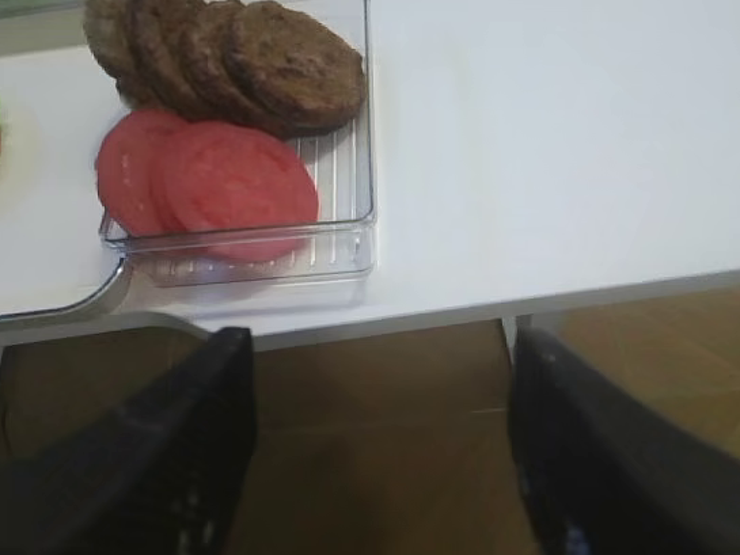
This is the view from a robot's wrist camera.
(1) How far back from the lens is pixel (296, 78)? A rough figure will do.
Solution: About 0.38 m
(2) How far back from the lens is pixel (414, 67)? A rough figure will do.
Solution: About 0.43 m
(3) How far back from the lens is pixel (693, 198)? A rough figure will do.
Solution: About 0.35 m
